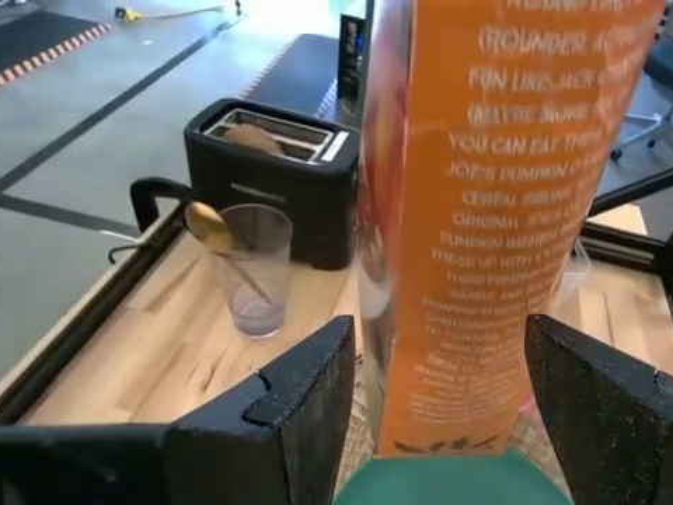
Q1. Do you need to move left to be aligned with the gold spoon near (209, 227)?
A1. yes

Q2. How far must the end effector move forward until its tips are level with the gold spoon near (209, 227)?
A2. That'd be 0.287 metres.

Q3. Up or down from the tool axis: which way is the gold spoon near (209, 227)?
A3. You'd move down.

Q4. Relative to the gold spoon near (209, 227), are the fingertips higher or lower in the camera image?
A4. In the camera image, the fingertips appear lower than the gold spoon near (209, 227).

